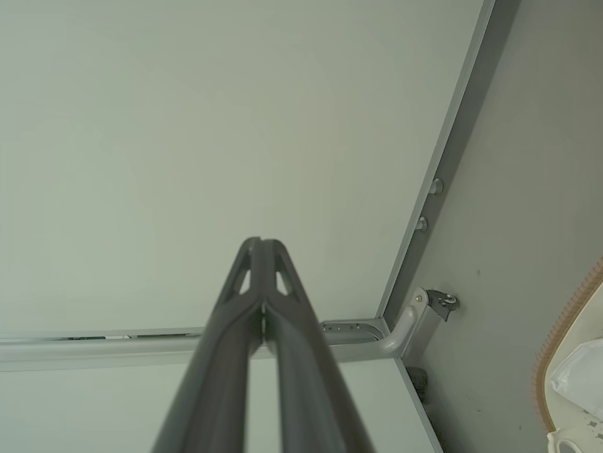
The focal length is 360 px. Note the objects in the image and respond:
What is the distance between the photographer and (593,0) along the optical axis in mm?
454

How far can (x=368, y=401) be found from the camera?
0.744m

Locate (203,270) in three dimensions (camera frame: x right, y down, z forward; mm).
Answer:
(-214, 98, 758)

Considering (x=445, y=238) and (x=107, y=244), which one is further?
(x=445, y=238)

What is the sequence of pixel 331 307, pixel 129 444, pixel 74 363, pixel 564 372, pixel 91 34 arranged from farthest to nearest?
1. pixel 331 307
2. pixel 74 363
3. pixel 129 444
4. pixel 91 34
5. pixel 564 372

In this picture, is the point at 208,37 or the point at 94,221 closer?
the point at 208,37

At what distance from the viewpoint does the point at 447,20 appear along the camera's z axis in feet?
1.819

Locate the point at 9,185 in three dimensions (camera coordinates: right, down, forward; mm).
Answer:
(-516, -72, 553)

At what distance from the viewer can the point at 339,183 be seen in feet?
2.280

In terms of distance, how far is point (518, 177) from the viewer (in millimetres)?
591

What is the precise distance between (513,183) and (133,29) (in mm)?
630

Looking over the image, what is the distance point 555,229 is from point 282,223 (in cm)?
43.3

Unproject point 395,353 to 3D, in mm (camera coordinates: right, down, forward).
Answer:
(205, 279, 818)

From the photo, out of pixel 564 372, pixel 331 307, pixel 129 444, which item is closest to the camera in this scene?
pixel 564 372

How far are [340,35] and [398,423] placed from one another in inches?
27.82

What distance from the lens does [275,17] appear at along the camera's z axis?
50.9 cm

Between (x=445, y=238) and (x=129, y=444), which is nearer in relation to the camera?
(x=129, y=444)

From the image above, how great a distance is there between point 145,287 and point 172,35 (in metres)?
0.516

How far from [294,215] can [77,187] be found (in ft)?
1.362

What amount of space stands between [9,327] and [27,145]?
49.0 cm

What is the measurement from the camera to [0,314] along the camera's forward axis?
712 millimetres

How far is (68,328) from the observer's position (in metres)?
0.775

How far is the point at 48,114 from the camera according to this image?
50.9 centimetres
